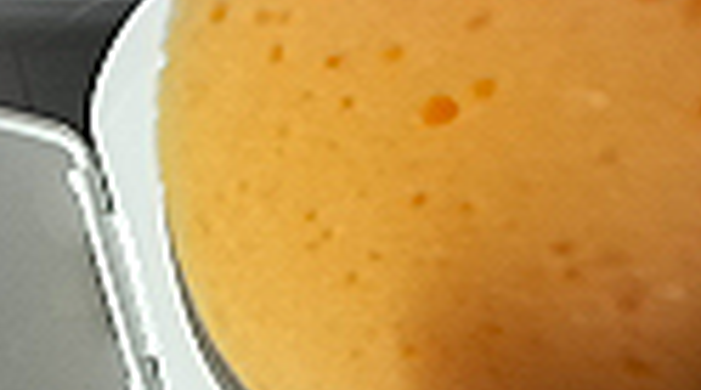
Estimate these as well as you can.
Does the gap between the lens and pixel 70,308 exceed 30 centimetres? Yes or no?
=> yes
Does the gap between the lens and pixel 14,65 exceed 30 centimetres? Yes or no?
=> yes
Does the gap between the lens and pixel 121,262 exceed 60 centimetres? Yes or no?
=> no
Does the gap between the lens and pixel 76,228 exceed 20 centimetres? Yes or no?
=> yes
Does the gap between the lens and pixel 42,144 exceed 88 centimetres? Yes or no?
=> no
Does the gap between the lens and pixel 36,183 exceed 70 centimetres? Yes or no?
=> no
